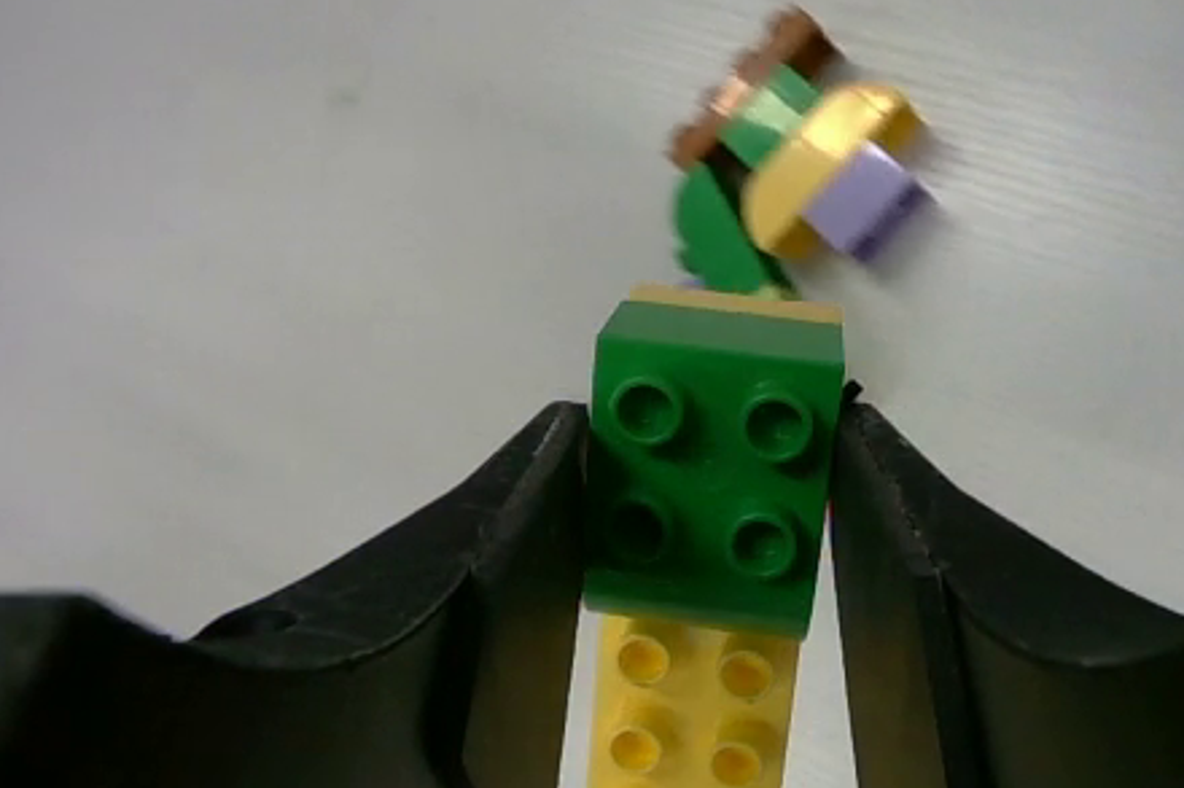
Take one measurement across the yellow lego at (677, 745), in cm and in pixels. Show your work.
Physical size ≈ 3.0 cm
Opposite edges: (593, 734), (785, 759)
Size in the image = √((785 - 593)² + (759 - 734)²) = 194 px
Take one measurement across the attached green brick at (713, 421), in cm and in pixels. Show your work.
Physical size ≈ 4.2 cm
Opposite edges: (688, 620), (727, 313)
Size in the image = √((727 - 688)² + (620 - 313)²) = 309 px
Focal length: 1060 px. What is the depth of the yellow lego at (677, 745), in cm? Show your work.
Depth = focal length × physical size / size in the image = 1060 × 3.0 / 194 = 16.4 cm
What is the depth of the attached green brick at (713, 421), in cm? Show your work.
Depth = focal length × physical size / size in the image = 1060 × 4.2 / 309 = 14.4 cm
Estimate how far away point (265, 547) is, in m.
0.404
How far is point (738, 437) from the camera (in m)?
0.135
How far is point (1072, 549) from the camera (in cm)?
30.1
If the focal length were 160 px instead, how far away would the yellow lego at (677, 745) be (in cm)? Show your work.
Depth = focal length × physical size / size in the image = 160 × 3.0 / 194 = 2.5 cm
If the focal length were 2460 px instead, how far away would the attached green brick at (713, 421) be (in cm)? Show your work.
Depth = focal length × physical size / size in the image = 2460 × 4.2 / 309 = 33.4 cm
